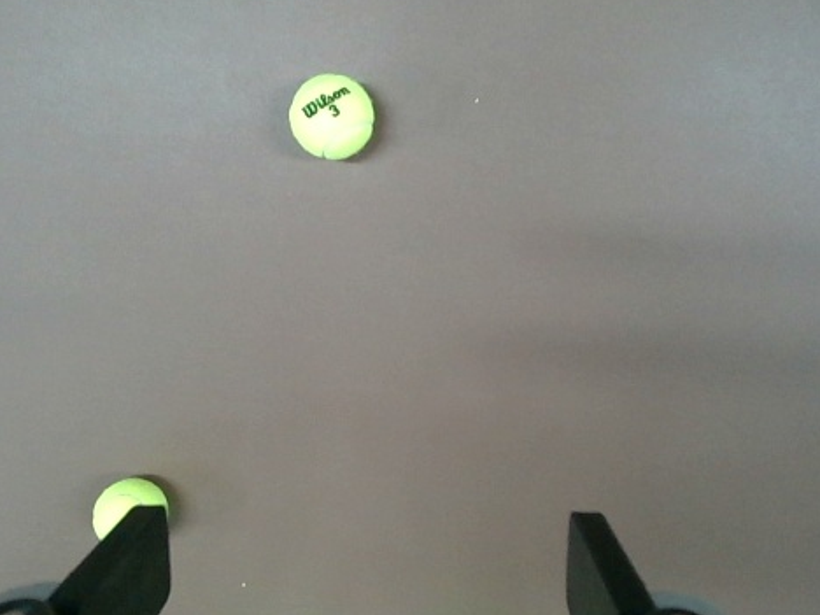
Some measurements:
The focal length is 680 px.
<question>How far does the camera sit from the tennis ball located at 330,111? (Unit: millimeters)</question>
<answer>About 540 mm from the camera.</answer>
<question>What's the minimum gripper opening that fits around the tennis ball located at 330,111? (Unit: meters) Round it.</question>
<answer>Somewhere near 0.07 m.</answer>
